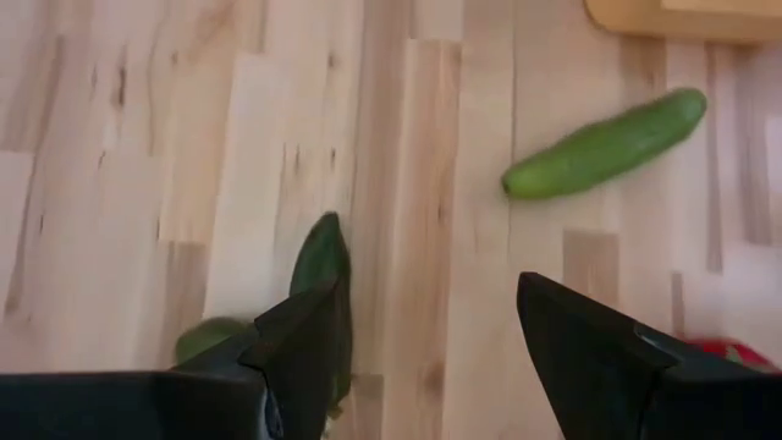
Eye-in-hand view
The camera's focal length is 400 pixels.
the cucumber located at (623, 141) est. width (mm): 40
the cucumber located at (623, 141) longest visible dimension (mm): 163
